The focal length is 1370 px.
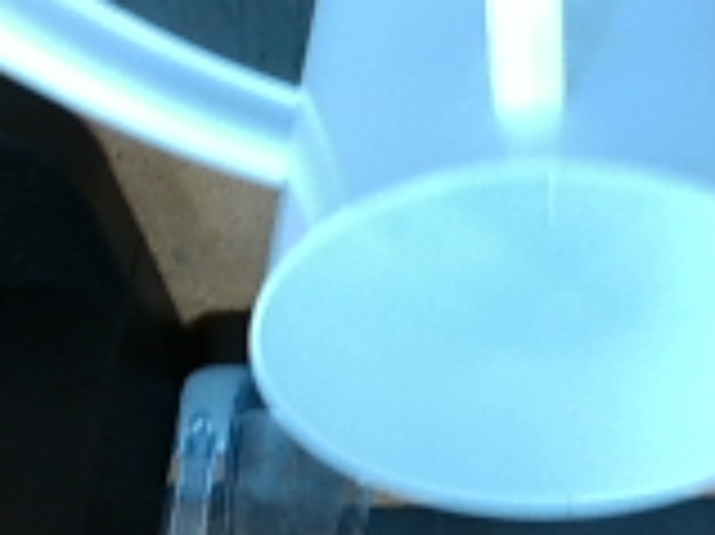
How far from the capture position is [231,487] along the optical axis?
2.030 feet

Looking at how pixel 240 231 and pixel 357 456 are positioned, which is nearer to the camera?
pixel 357 456

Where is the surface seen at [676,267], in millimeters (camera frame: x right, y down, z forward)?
(47, 0, 198)

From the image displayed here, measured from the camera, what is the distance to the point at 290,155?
175 millimetres

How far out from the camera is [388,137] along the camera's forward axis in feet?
0.497

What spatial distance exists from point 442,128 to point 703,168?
2.8 cm

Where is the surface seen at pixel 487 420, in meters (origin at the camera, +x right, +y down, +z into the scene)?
(0.019, 0.022, 0.198)

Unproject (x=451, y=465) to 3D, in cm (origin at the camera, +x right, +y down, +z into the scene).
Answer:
(1.3, 2.8, 19.4)

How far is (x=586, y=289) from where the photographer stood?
8.29 inches

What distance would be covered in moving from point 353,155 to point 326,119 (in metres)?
0.013

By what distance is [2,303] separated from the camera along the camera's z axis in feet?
1.898

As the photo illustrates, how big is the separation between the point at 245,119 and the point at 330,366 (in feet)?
0.247

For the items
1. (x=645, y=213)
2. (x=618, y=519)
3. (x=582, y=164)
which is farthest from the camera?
(x=618, y=519)

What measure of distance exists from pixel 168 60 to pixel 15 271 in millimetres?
348

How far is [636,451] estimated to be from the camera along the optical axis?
19.2 centimetres

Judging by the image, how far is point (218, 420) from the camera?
0.629 meters

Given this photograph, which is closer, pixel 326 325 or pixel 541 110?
pixel 541 110

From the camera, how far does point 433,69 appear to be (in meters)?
0.154

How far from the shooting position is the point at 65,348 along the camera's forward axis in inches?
22.15

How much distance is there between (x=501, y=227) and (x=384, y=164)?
0.242 feet

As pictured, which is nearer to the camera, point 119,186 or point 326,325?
point 326,325

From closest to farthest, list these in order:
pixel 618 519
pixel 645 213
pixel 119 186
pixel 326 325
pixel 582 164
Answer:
pixel 582 164 → pixel 326 325 → pixel 645 213 → pixel 119 186 → pixel 618 519
